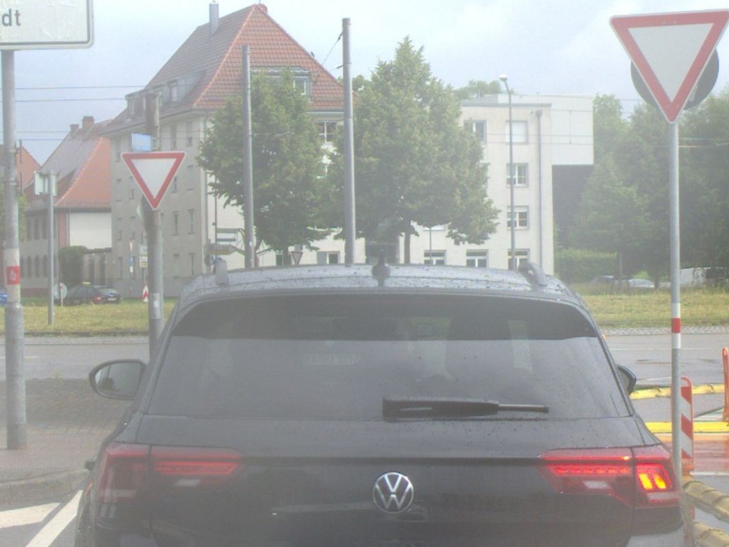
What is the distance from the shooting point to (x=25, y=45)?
64.4 ft

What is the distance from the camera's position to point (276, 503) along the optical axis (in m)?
6.10

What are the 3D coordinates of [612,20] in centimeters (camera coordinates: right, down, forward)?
(165, -167, 1577)

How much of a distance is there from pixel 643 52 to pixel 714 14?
0.55 m

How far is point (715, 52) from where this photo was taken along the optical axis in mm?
15564

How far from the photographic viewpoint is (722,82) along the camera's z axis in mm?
15663

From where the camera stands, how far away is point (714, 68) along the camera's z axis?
15588mm

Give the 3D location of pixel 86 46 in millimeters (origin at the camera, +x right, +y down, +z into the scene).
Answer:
(-2330, -1896, 19716)

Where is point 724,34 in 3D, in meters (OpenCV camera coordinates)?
(2.37, -1.56, 15.56)

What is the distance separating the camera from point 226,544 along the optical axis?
6103 millimetres

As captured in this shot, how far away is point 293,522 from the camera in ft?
19.9

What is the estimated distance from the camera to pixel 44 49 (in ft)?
64.5

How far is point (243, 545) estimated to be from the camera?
20.0 ft
